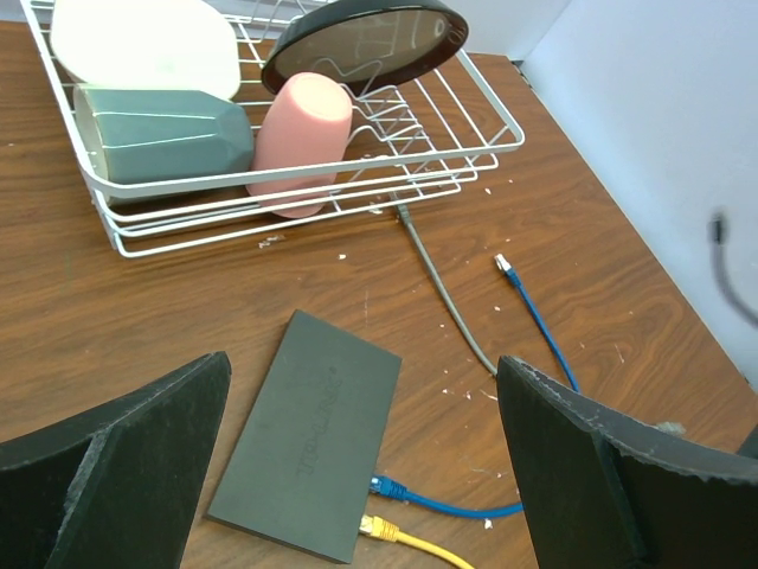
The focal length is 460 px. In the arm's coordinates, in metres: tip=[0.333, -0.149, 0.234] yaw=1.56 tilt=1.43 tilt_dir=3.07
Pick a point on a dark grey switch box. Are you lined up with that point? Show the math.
Dark grey switch box: pixel (293, 486)
Where the gripper would land if lowered straight down: (250, 476)
Gap right in the image ≈ 0.028 m
Gap up in the image ≈ -0.005 m
Image right, in the arm's axes = (cos(yaw), sin(yaw)) = (cos(1.56), sin(1.56)) = (0.011, 1.000)
Image up, in the arm's axes = (-sin(yaw), cos(yaw)) = (-1.000, 0.011)
Move = gap right · image right + gap up · image up = 0.028 · (0.011, 1.000) + (-0.005) · (-1.000, 0.011) = (0.005, 0.028) m
Goal = tip + move = (0.333, -0.149) + (0.005, 0.028) = (0.338, -0.121) m
Length of the move = √(0.005² + 0.028²) = 0.028 m
Lined up (within 0.02 m)? 0.028 ≥ 0.02, so no
